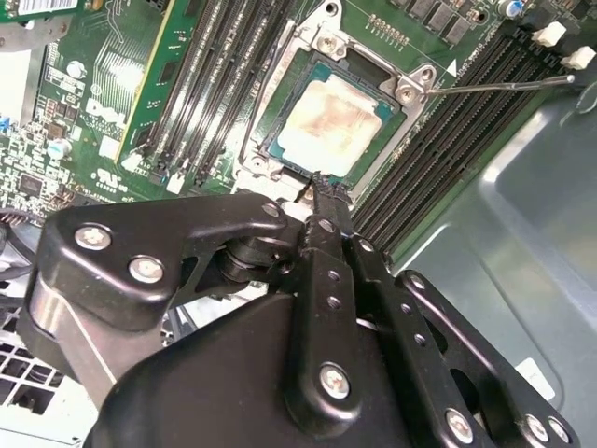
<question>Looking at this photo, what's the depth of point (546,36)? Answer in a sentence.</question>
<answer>From where the picture was taken, point (546,36) is about 15.7 cm away.</answer>
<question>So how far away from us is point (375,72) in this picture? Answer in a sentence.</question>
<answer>Along the camera's viewing axis, point (375,72) is 17.9 cm out.</answer>
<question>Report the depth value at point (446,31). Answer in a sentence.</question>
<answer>Point (446,31) appears at a camera distance of 16.8 cm.</answer>
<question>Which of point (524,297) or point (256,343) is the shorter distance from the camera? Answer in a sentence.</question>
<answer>For point (524,297) versus point (256,343), closer to the camera is point (256,343).</answer>
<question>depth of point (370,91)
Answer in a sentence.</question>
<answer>The distance from the camera to point (370,91) is 18.3 cm.</answer>
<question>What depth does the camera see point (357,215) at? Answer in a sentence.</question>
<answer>Point (357,215) appears at a camera distance of 22.4 cm.</answer>
